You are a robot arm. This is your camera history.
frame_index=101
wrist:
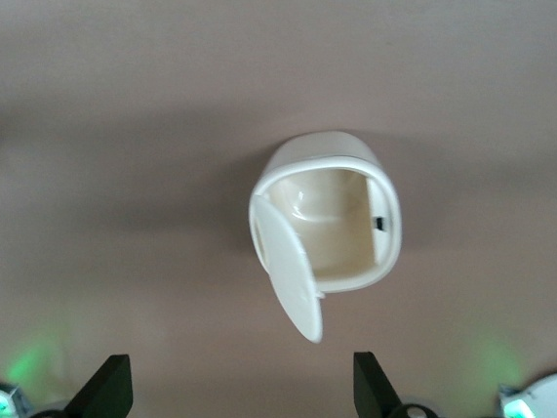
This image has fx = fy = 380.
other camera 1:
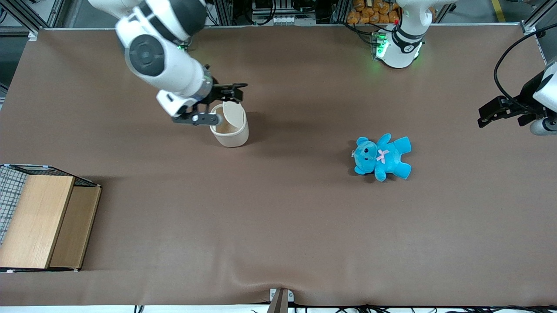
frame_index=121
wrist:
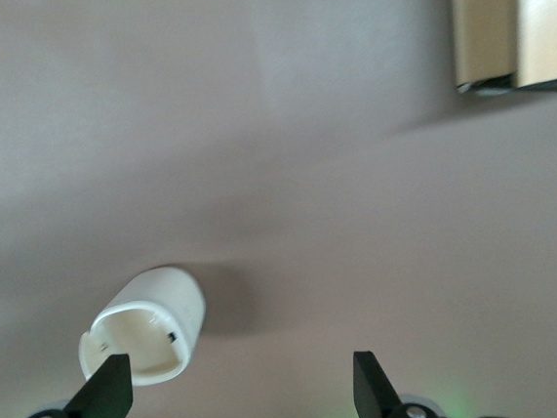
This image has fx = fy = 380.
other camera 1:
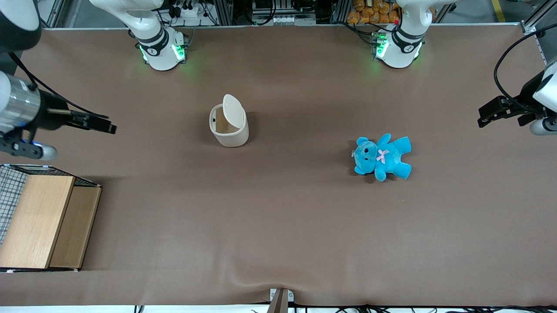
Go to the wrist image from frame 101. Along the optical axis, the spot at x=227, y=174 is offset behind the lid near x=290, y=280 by eleven centimetres.
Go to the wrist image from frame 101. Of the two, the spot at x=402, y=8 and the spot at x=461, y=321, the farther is the spot at x=461, y=321.
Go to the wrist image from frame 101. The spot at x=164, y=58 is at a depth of forty-one centimetres.
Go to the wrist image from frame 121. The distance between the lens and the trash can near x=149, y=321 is fifty-four centimetres.
